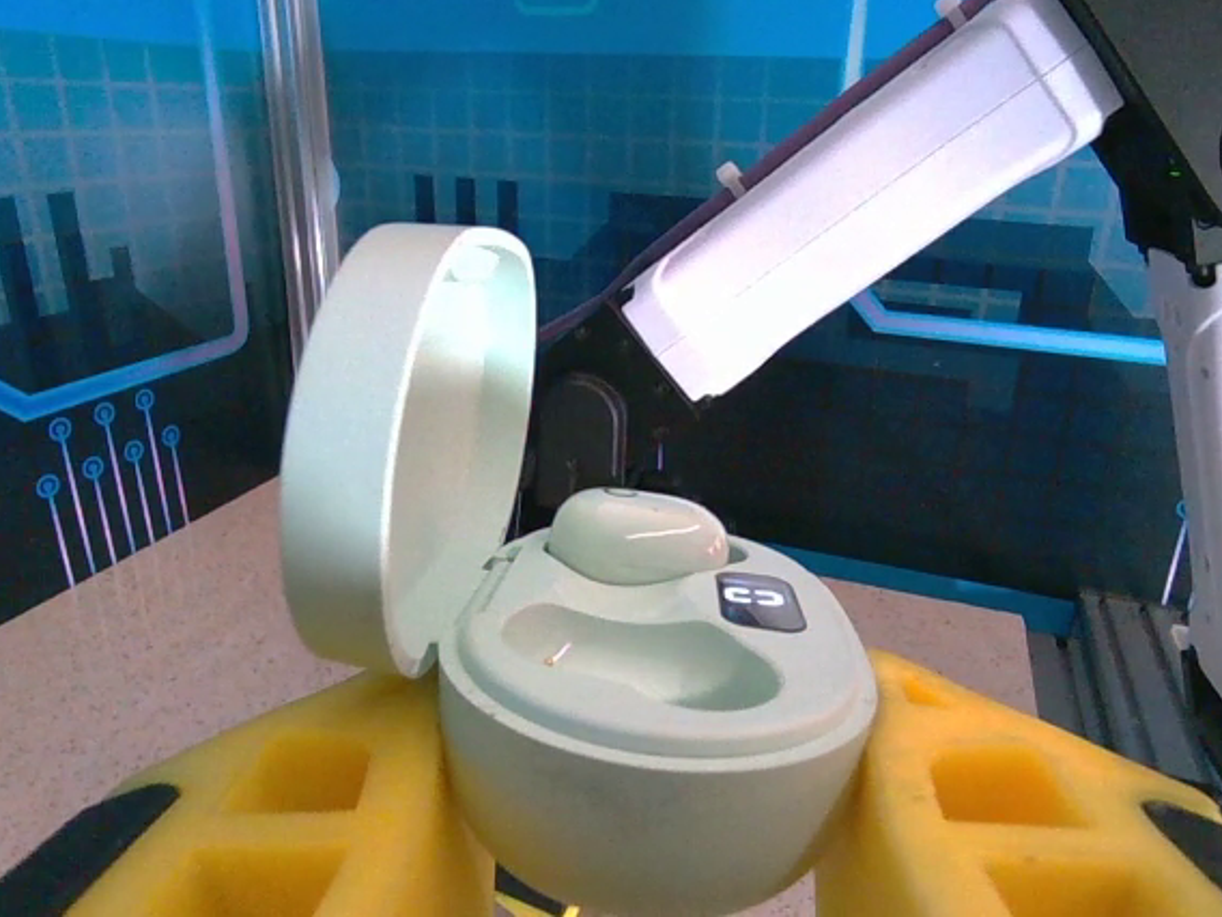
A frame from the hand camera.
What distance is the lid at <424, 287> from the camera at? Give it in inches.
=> 2.8 inches.
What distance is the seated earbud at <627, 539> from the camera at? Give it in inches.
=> 3.7 inches.
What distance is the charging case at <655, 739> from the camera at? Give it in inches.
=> 2.6 inches.
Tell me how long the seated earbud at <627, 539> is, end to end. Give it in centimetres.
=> 2.1 centimetres.
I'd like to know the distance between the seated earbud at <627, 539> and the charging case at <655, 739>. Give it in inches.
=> 1.2 inches.
